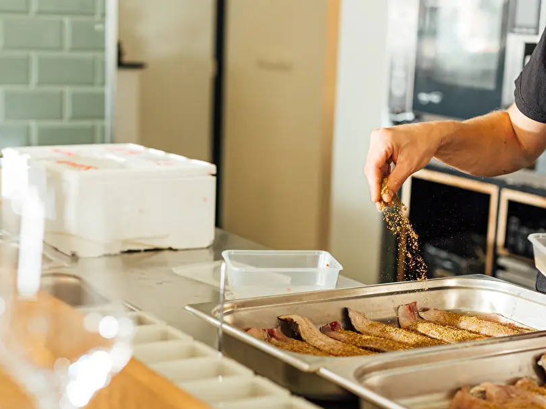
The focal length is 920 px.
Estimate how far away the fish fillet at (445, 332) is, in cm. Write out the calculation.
Edges: (399, 306), (471, 341)
Real span ≈ 13.2 cm
Apparent span = √((471 − 399)² + (341 − 306)²) = 80 px
Distance from the camera = focal length × real span ÷ apparent span = 920 × 13.2 ÷ 80 = 151.8 cm
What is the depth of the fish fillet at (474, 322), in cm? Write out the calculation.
Edges: (421, 310), (518, 333)
Real span ≈ 16.7 cm
Apparent span = √((518 − 421)² + (333 − 310)²) = 100 px
Distance from the camera = focal length × real span ÷ apparent span = 920 × 16.7 ÷ 100 = 153.6 cm
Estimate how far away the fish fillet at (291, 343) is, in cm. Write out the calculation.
Edges: (245, 329), (327, 354)
Real span ≈ 12.6 cm
Apparent span = √((327 − 245)² + (354 − 329)²) = 86 px
Distance from the camera = focal length × real span ÷ apparent span = 920 × 12.6 ÷ 86 = 134.8 cm
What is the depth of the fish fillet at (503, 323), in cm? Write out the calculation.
Edges: (481, 314), (527, 332)
Real span ≈ 8.7 cm
Apparent span = √((527 − 481)² + (332 − 314)²) = 49 px
Distance from the camera = focal length × real span ÷ apparent span = 920 × 8.7 ÷ 49 = 163.3 cm
